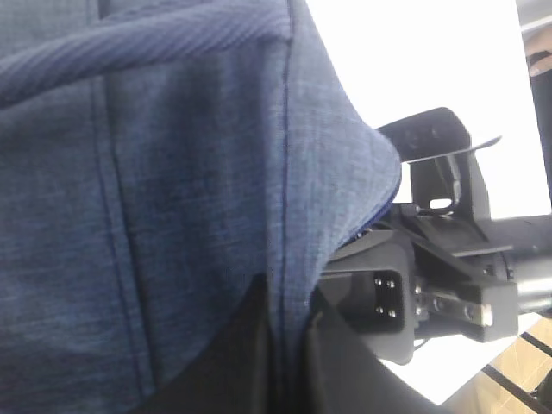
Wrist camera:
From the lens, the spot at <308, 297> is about 3.7 inches away.
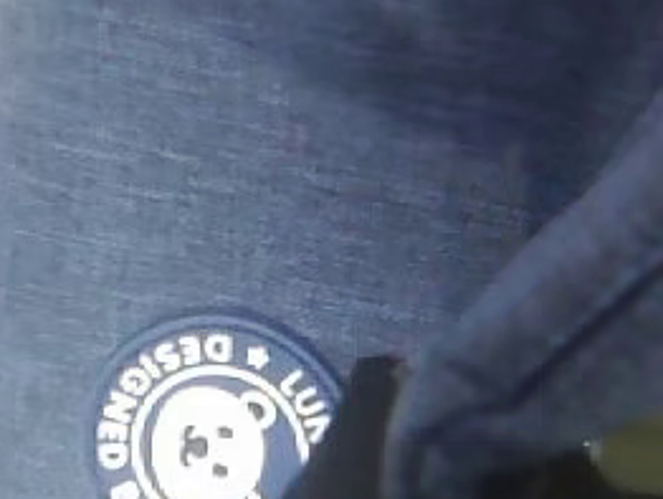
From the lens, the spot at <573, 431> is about 3.8 inches away.
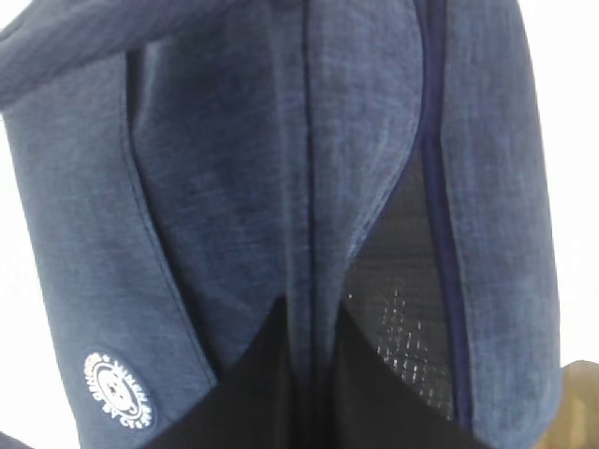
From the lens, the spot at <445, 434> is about 2.5 inches away.
